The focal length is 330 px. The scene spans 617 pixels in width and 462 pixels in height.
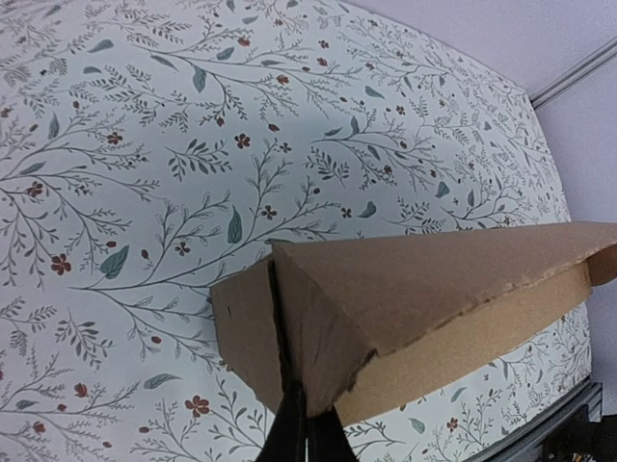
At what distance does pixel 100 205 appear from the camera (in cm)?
24.8

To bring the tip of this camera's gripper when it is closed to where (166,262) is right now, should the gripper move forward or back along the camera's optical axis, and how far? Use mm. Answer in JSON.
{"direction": "forward", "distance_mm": 165}

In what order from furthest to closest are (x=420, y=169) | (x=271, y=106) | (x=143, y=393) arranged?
(x=420, y=169) > (x=271, y=106) > (x=143, y=393)

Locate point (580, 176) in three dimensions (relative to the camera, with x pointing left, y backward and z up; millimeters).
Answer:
(-663, -594, 120)

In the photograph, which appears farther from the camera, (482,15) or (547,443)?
(482,15)

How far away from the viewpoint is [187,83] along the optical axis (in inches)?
12.40

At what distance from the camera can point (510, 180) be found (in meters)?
0.495

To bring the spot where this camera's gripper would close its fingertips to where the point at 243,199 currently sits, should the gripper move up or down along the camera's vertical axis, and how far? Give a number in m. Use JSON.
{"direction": "up", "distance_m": 0.077}

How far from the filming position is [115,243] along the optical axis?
0.245 metres

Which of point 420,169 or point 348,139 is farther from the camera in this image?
point 420,169

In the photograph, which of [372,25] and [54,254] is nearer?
[54,254]

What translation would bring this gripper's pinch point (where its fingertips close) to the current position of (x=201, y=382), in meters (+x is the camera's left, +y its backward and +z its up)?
(0.085, -0.146, -0.075)

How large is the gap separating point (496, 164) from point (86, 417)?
2.094ft

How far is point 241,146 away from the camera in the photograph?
1.039ft

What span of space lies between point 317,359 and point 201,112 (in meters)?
0.300

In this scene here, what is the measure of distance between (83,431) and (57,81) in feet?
1.110

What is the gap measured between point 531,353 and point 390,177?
35.6cm

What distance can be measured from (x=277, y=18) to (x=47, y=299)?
434mm

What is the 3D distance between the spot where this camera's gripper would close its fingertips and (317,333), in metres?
0.032

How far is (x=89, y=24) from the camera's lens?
28.8cm

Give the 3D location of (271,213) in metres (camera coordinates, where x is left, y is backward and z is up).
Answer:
(0.032, -0.308, 0.012)

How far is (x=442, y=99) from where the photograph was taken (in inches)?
18.98

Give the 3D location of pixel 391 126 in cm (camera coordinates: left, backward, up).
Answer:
(-11.3, -40.9, 13.1)

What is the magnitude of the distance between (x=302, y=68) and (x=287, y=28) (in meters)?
0.080

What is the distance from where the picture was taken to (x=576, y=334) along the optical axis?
471 millimetres

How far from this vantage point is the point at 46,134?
0.242 m

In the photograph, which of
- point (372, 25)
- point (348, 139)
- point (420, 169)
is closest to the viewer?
point (348, 139)
